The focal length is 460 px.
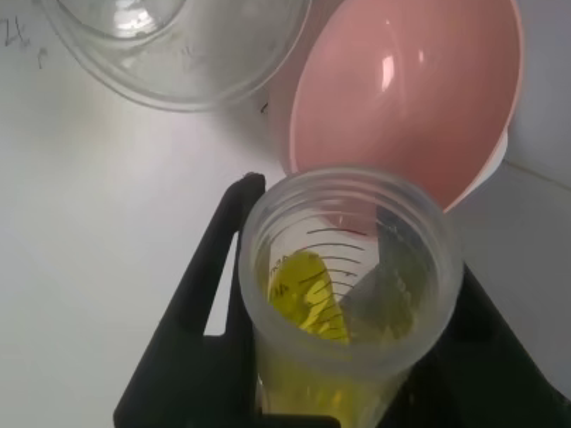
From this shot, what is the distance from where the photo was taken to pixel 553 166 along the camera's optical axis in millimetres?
386

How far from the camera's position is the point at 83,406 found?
0.312m

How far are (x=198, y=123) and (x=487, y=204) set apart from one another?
1.134 feet

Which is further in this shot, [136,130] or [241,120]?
[241,120]

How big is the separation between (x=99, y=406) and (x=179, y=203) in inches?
6.42

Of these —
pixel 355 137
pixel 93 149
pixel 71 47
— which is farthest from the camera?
pixel 355 137

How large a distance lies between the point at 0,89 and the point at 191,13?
96 mm

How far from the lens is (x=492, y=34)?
0.834 ft

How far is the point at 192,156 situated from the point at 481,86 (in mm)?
178

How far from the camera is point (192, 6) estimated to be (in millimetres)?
228

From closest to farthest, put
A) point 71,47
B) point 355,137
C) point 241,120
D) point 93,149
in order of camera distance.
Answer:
1. point 71,47
2. point 93,149
3. point 241,120
4. point 355,137

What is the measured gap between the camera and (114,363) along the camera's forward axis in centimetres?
30.9

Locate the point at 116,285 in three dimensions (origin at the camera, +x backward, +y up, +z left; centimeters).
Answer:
(-28.1, -4.4, 10.4)

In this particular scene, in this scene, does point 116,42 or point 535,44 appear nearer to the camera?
point 116,42

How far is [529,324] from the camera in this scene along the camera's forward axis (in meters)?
0.514

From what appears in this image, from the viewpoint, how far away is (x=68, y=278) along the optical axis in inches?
10.37

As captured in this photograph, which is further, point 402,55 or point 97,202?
point 402,55

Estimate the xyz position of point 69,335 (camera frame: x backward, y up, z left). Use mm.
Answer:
(-281, -76, 134)

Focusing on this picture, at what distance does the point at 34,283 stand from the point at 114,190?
0.070 m

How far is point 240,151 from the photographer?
0.281 m

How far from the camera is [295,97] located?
0.198 meters

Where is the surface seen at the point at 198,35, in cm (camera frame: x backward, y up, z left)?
(-23.7, 9.3, 4.5)

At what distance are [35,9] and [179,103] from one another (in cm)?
7.8
